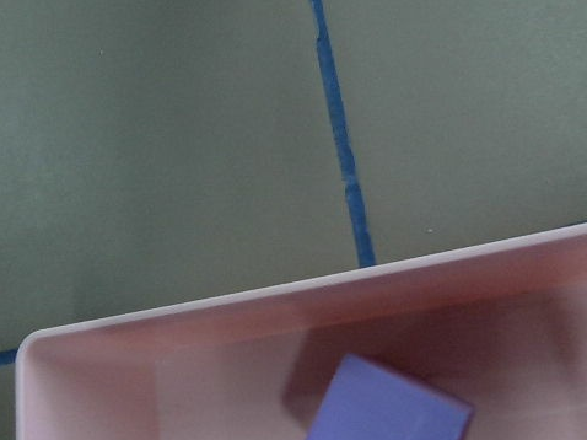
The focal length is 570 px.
[INFO] farther one between the spot at column 468, row 334 and the spot at column 120, row 47: the spot at column 120, row 47
[INFO] distance camera to the spot at column 221, row 54: 40 cm
[INFO] depth of the spot at column 237, row 69: 39 cm
[INFO] which nearer the spot at column 66, row 205 or the spot at column 429, row 75: the spot at column 429, row 75
[INFO] the spot at column 6, row 96 z distance from camera: 47 cm
[INFO] 3D dist the spot at column 237, row 69 to the spot at column 468, row 334: 23 cm
